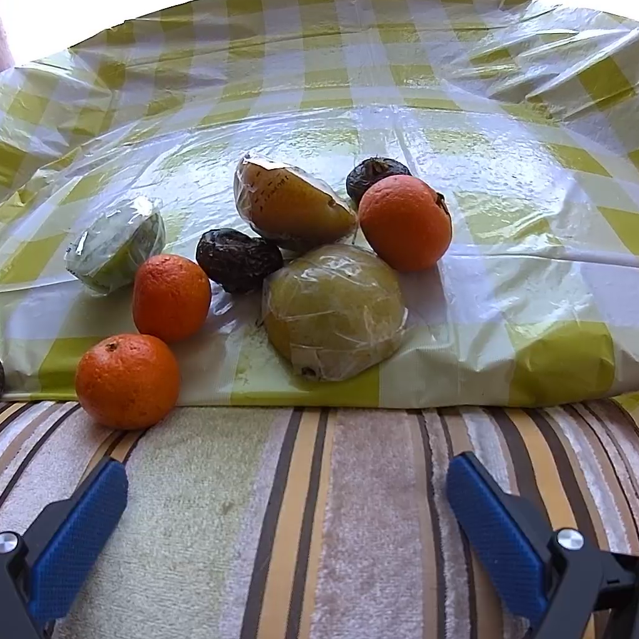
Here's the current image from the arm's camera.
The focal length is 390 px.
Q: How wide does the yellow-green fruit at pixel (336, 315) measure?
A: 5.6 centimeters
Q: Compare the depth of the yellow-green fruit at pixel (336, 315) and the yellow-checked plastic sheet at pixel (607, 258); which is closer to the camera?
A: The yellow-green fruit
Q: How much distance separates the camera from the striped cloth at pixel (287, 588)?
A: 8.1 centimeters
